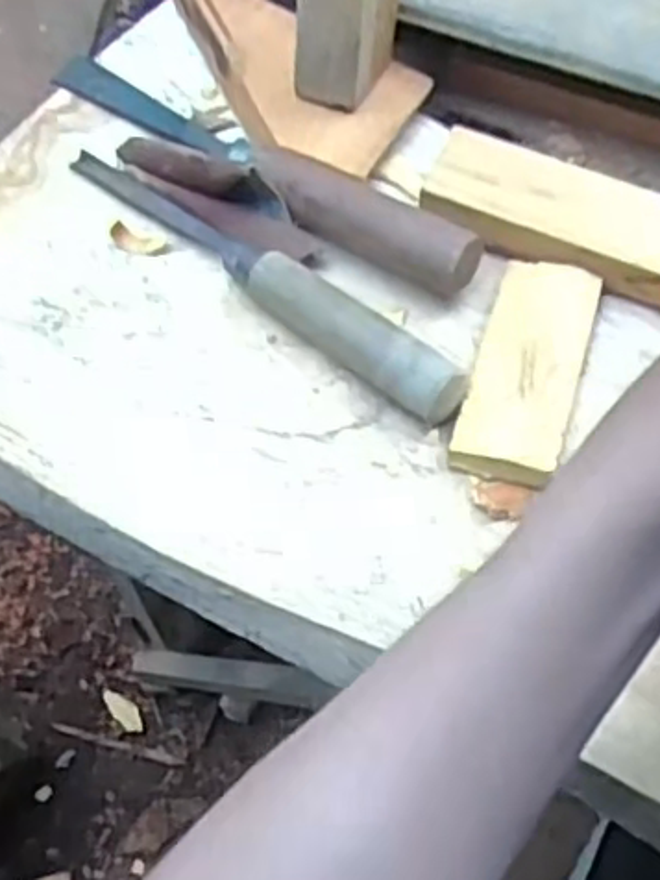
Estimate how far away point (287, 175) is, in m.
0.528
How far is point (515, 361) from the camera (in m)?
0.491
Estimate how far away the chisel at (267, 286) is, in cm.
51.9
